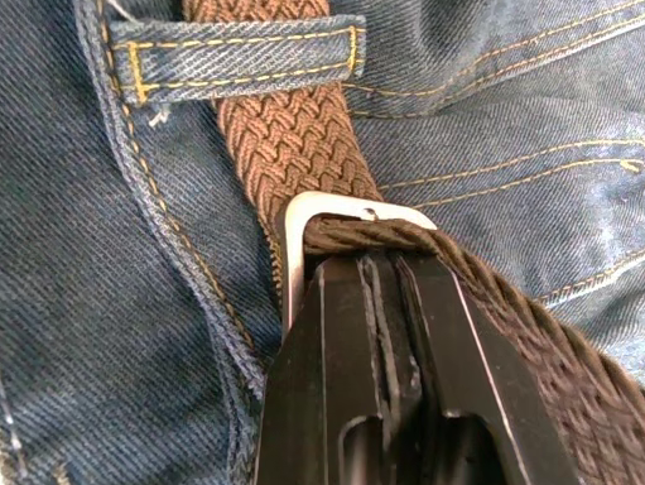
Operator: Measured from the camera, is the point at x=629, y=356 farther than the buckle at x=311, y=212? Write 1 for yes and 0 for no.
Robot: 1
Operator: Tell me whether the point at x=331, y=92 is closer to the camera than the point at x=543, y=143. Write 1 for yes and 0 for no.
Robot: 1
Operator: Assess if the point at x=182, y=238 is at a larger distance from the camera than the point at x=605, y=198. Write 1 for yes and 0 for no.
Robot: 0
